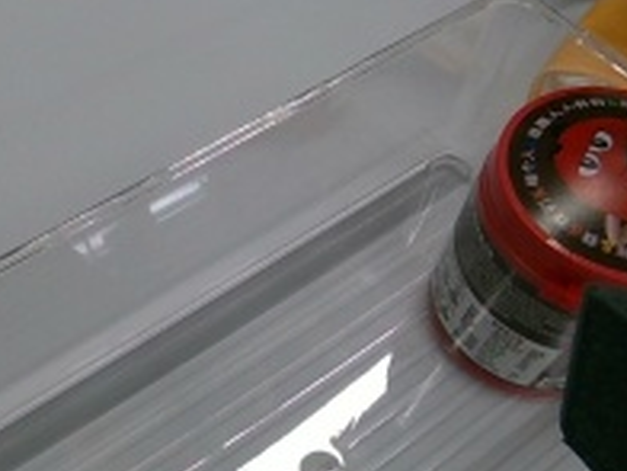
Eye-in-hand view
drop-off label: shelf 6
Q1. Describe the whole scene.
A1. A round jar with a red and black lid stands at the right side of a clear plastic tray or bin with a ridged bottom. Something yellow-orange is partly visible behind it, and a dark gripper part shows at the lower right. The surface beyond the clear wall is plain grey, and bright reflections shine on the plastic.

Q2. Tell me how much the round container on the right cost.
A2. I can't tell its price from the photo.

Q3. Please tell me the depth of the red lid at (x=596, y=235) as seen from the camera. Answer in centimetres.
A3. Roughly 17.9 centimeters

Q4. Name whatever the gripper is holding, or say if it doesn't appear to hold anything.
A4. Nothing that can be seen

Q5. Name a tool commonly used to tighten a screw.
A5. A screwdriver

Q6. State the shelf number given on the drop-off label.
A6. The label says shelf 6.

